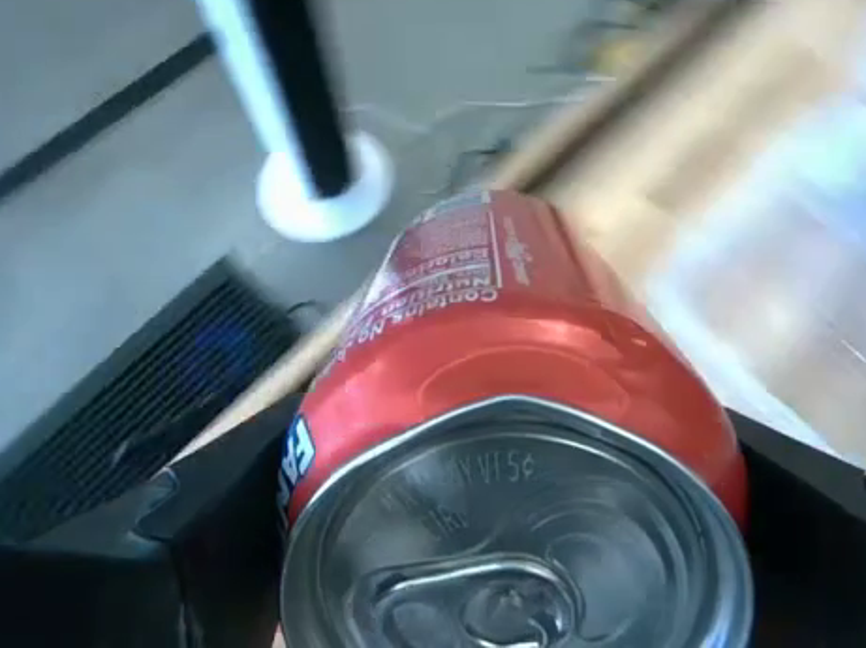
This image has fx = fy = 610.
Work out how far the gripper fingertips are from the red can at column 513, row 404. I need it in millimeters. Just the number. 41
